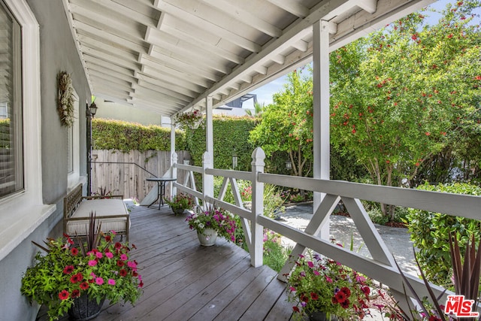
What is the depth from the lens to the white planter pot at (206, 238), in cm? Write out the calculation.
Edges: (197, 236), (217, 236)
Actual size across the view ≈ 24.3 cm
Apparent size = 217 - 197 = 20 px
Focal length ≈ 260 px
Distance from the camera = focal length × actual size / apparent size = 260 × 24.3 / 20 = 315.9 cm
